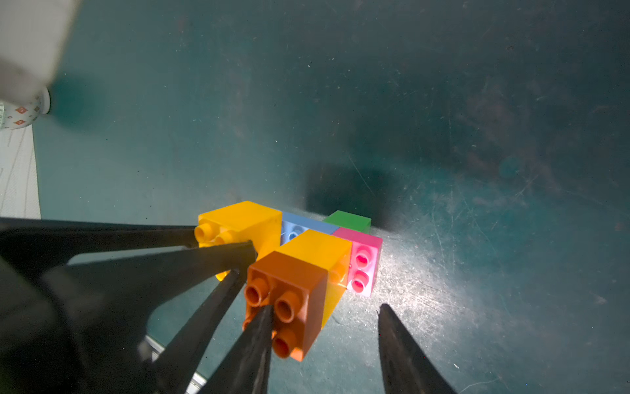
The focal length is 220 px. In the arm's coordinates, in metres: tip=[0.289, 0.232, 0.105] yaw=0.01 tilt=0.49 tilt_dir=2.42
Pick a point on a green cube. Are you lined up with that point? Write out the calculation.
Green cube: pixel (348, 220)
Where the gripper would land: (320, 320)
Offset right in the picture ≈ -0.006 m (as if seen from straight overhead; perspective puts the point's pixel right of the landing spot)
Offset up in the picture ≈ 0.024 m
Picture right, in the arm's axes = (cos(yaw), sin(yaw)) = (cos(0.01), sin(0.01)) = (1.000, 0.010)
Picture up, in the arm's axes = (-sin(yaw), cos(yaw)) = (-0.010, 1.000)
Move = offset right × picture right + offset up × picture up = -0.006 × (1.000, 0.010) + 0.024 × (-0.010, 1.000) = (-0.006, 0.024) m
Target = tip + move = (0.289, 0.232) + (-0.006, 0.024) = (0.283, 0.256) m
Distance to move = √((-0.006)² + 0.024²) = 0.025 m
Lined up (within 0.02 m)? 0.025 ≥ 0.02, so no
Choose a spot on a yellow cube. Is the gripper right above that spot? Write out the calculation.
Yellow cube: pixel (243, 222)
Where the gripper would land: (320, 320)
Offset right in the picture ≈ -0.052 m
Offset up in the picture ≈ 0.032 m
Picture right, in the arm's axes = (cos(yaw), sin(yaw)) = (cos(0.01), sin(0.01)) = (1.000, 0.010)
Picture up, in the arm's axes = (-sin(yaw), cos(yaw)) = (-0.010, 1.000)
Move = offset right × picture right + offset up × picture up = -0.052 × (1.000, 0.010) + 0.032 × (-0.010, 1.000) = (-0.052, 0.031) m
Target = tip + move = (0.289, 0.232) + (-0.052, 0.031) = (0.237, 0.263) m
Distance to move = √((-0.052)² + 0.031²) = 0.061 m
Lined up (within 0.02 m)? 0.061 ≥ 0.02, so no
